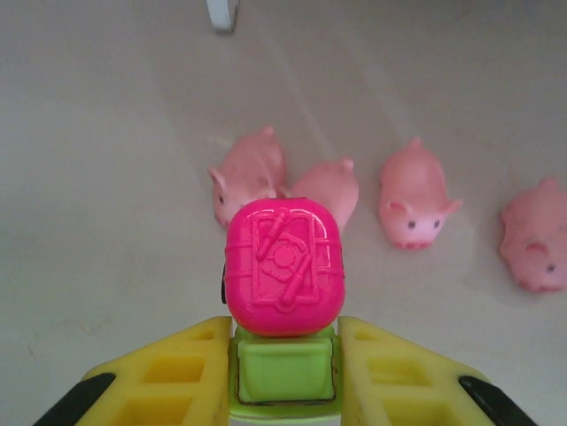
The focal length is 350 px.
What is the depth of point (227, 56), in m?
0.21
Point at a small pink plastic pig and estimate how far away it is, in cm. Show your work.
Location: (414, 206)
Edges: (384, 163), (439, 231)
Span in the image = √((439 − 384)² + (231 − 163)²) = 87 px
Actual span ≈ 4.1 cm
Distance = focal length × actual span / span in the image = 350 × 4.1 / 87 = 16.5 cm
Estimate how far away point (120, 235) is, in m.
0.17
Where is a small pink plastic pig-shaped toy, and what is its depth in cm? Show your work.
Location: (251, 173)
Edges: (213, 194), (283, 153)
Span in the image = √((283 − 213)² + (194 − 153)²) = 81 px
Actual span ≈ 3.8 cm
Distance = focal length × actual span / span in the image = 350 × 3.8 / 81 = 16.4 cm
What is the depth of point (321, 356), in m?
0.07
